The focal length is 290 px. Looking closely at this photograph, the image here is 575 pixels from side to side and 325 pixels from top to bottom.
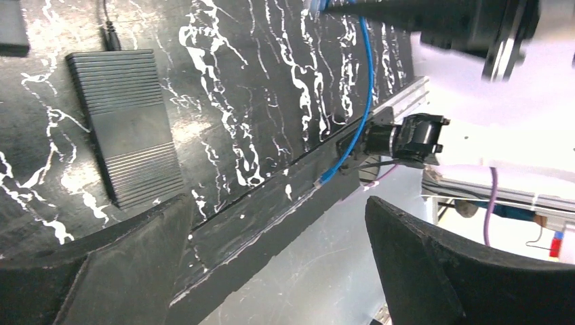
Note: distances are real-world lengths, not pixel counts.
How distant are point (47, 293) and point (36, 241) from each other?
260 millimetres

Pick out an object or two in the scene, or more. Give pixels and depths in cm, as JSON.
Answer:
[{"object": "ribbed box", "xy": [125, 128], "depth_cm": 26.6}]

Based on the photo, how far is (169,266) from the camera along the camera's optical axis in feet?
0.392

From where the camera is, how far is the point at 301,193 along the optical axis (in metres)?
0.485

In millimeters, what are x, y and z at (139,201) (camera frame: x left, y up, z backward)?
(139, -35, -284)

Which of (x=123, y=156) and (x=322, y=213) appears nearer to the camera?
(x=123, y=156)

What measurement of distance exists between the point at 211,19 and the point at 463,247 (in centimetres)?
34.2

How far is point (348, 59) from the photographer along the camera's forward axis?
0.515 metres

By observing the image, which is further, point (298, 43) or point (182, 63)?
point (298, 43)

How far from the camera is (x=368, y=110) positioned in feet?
1.858

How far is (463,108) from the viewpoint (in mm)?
712

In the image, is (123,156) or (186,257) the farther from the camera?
(186,257)

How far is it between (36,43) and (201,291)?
1.022 feet

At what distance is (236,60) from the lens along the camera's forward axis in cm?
36.4

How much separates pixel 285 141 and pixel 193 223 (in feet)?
0.583

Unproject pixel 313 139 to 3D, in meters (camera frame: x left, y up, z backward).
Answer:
(-0.052, 0.043, -0.483)

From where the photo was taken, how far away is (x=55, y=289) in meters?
0.060

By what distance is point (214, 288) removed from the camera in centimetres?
38.8
